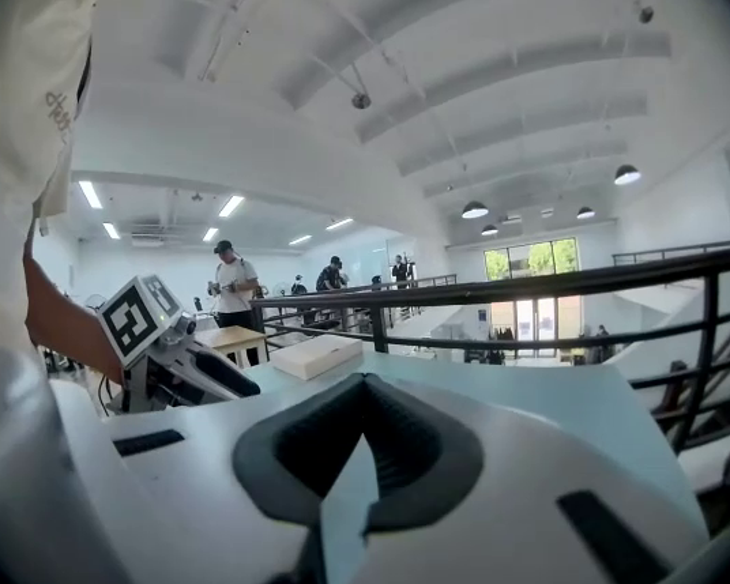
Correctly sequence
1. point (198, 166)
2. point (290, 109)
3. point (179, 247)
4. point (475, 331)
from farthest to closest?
point (475, 331), point (179, 247), point (290, 109), point (198, 166)

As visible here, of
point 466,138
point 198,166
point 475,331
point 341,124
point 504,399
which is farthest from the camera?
point 475,331

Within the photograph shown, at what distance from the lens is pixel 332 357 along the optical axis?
0.749 meters

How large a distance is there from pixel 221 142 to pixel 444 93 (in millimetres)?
3081

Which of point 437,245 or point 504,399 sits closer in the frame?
point 504,399

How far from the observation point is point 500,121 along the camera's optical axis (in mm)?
2671

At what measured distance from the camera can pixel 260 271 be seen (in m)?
6.059

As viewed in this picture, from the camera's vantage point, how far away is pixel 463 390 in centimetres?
49.9

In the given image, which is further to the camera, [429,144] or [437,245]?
[437,245]

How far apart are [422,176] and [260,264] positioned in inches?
212.54

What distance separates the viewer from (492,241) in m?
5.260

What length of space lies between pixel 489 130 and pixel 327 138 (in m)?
3.129

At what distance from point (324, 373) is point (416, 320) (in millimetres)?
4100

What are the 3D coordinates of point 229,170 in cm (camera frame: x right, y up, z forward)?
(-141.1, 123.8, 169.3)

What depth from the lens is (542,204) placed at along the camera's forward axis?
14.574ft

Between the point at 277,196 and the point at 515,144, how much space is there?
15.520ft

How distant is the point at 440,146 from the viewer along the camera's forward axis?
11.702 ft

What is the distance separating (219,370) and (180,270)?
7218 millimetres

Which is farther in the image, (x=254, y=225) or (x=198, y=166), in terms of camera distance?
(x=254, y=225)

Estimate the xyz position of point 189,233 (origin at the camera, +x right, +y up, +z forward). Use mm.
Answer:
(-5402, 1726, 5044)

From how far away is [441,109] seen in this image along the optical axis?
2.531 m

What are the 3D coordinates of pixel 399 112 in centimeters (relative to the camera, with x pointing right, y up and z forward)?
(56.6, 287.5, 259.6)

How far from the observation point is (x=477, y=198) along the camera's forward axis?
5.262 metres
